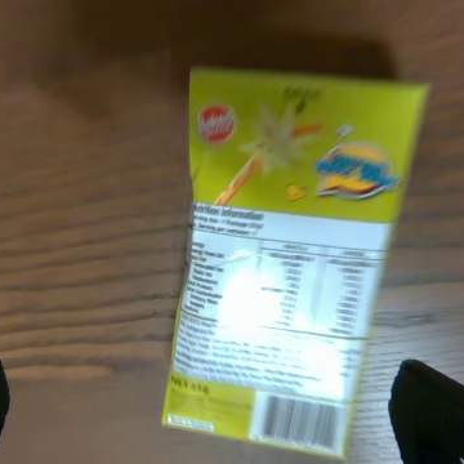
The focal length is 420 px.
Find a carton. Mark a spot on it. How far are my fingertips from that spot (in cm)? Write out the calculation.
Where the fingertips would meet: pixel (190, 381), depth ≈ 9.5 cm
Carton: pixel (288, 258), depth ≈ 15.3 cm
Forward = object depth - fingertip depth = 15.3 - 9.5 = 5.8 cm
Right of the fingertips ≈ 3.5 cm
Down from the fingertips ≈ -2.5 cm
Distance = sqrt(forward^2 + right^2 + down^2) = sqrt(5.8^2 + 3.5^2 + (-2.5)^2) = 7.2 cm
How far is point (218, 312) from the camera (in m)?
0.162
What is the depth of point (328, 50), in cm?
16.2
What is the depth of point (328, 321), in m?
0.157
